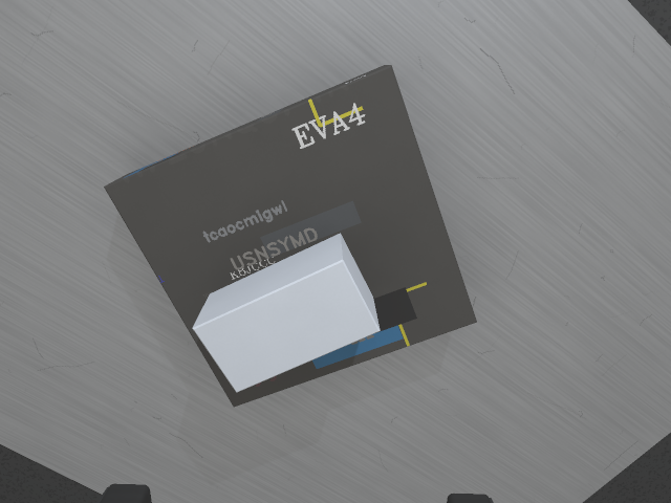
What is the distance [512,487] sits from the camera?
0.327 metres

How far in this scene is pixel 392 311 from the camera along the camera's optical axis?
0.798ft

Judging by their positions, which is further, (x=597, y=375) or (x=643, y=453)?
(x=643, y=453)

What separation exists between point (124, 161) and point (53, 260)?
0.232 feet

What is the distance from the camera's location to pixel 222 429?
0.304m

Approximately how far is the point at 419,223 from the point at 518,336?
110 millimetres

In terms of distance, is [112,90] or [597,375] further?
[597,375]

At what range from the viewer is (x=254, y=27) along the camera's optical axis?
222 millimetres

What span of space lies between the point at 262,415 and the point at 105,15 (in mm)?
234

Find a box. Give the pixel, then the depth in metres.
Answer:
(299, 205), 0.222 metres

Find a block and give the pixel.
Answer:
(287, 314)

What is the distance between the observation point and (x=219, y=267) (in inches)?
9.16

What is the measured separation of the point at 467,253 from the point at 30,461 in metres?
0.307

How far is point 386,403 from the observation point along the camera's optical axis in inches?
11.79

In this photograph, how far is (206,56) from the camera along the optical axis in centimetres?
22.5

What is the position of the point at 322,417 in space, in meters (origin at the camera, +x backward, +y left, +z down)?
(-0.302, 0.008, 0.105)

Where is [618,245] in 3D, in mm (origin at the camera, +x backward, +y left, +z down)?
(-264, -156, -3)

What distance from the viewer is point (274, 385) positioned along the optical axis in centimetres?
25.8
